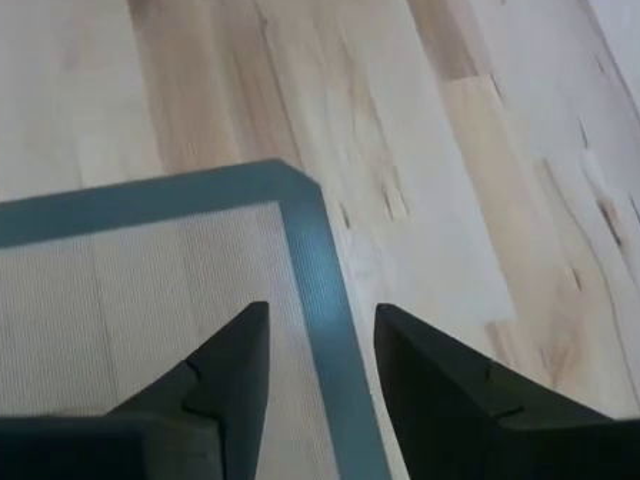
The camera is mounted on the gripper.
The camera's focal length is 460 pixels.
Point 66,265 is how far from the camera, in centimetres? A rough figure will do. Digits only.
23
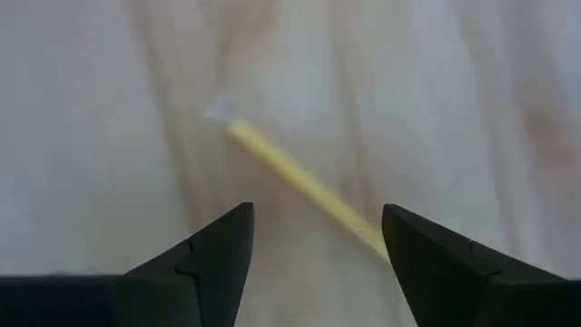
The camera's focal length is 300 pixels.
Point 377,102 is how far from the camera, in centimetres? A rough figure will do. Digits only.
12
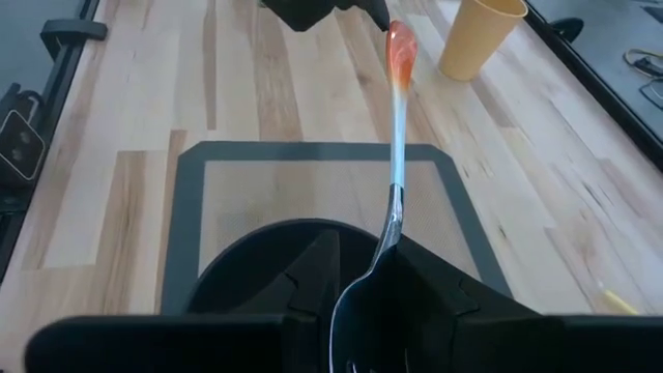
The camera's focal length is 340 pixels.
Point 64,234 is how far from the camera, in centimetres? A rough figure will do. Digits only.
26
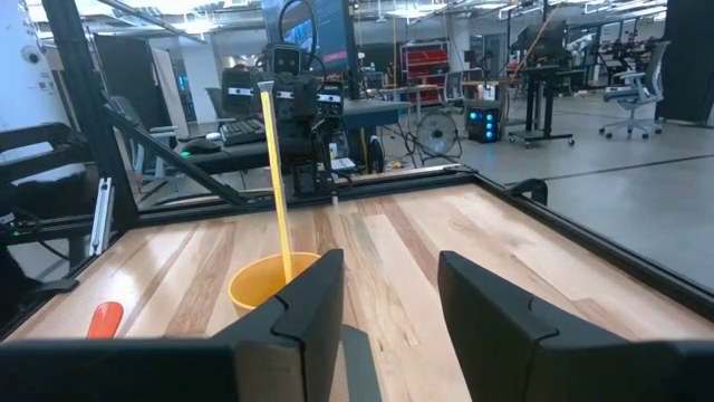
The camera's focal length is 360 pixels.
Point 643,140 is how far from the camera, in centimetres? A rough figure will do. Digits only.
446
